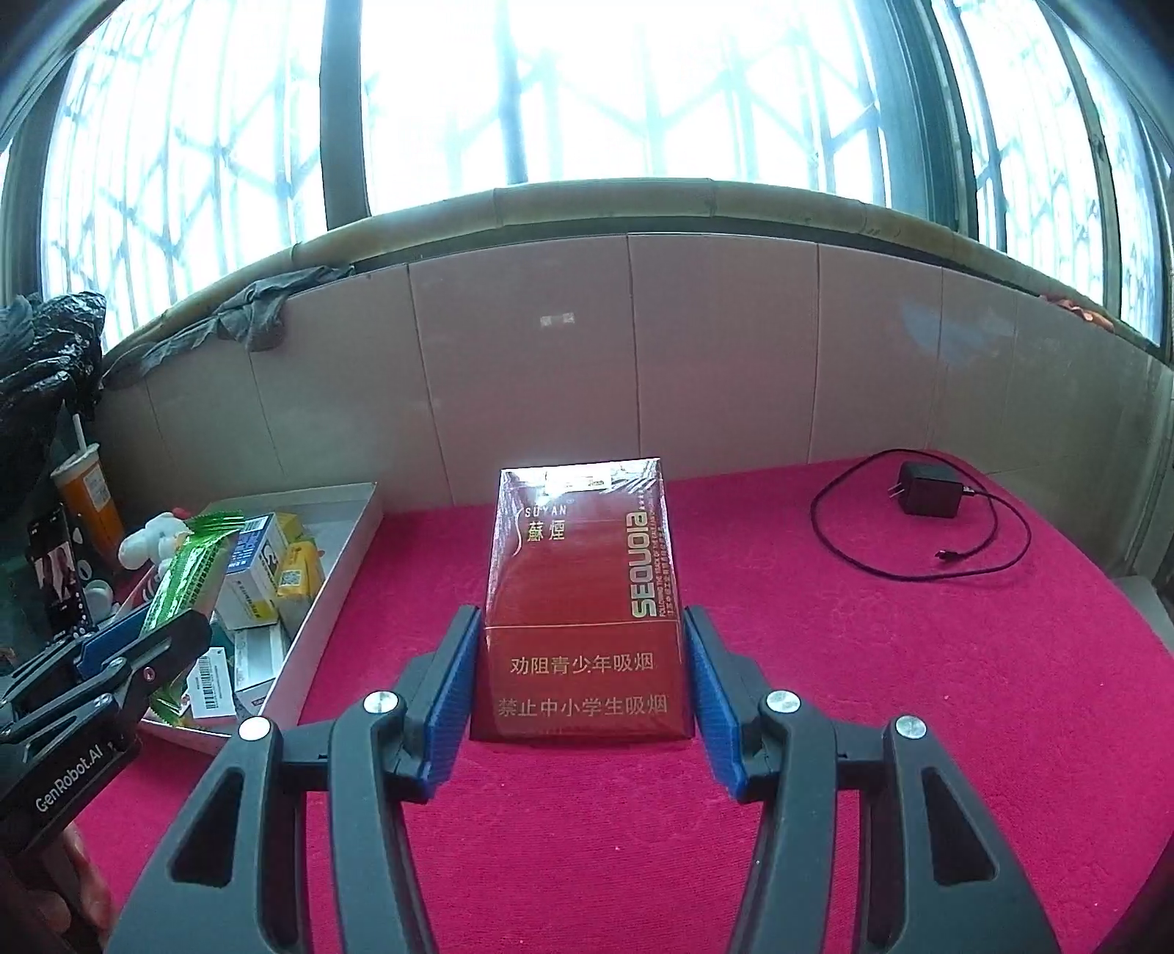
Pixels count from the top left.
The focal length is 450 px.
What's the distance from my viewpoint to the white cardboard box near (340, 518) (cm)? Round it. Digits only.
44
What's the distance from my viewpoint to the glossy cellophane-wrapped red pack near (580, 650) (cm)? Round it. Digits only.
10
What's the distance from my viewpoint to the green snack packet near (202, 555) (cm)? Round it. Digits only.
14
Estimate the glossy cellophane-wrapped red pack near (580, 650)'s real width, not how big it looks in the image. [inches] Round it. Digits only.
2
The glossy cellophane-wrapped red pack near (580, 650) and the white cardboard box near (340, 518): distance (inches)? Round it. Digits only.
17
